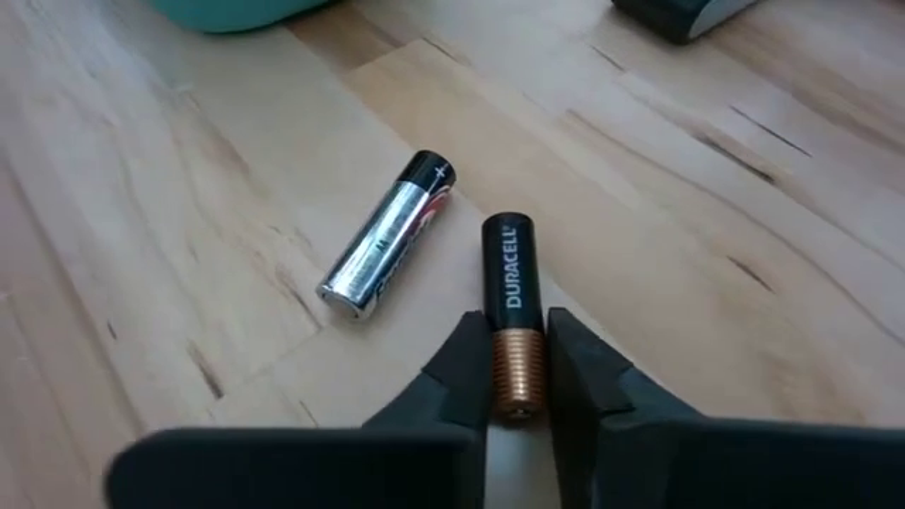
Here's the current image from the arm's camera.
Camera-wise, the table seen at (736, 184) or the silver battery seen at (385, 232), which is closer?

The silver battery.

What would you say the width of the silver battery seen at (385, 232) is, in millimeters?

~12 millimeters.

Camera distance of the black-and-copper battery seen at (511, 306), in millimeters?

~100 millimeters.

